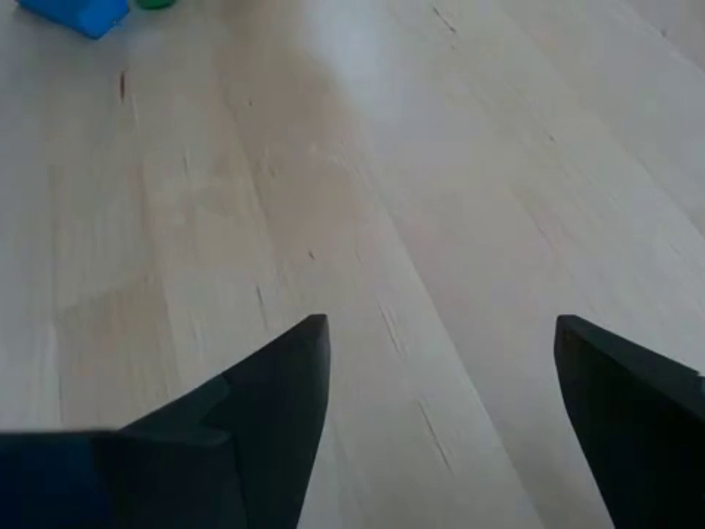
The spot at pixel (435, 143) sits 19.6 centimeters from the camera.
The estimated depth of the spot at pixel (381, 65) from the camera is 22.5 centimeters.
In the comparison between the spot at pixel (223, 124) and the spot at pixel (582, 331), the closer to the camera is the spot at pixel (582, 331).
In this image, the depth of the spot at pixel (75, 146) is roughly 25.1 centimeters.
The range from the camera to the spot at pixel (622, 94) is 18.3 centimeters.
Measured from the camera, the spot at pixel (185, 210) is 21.3 centimeters away.
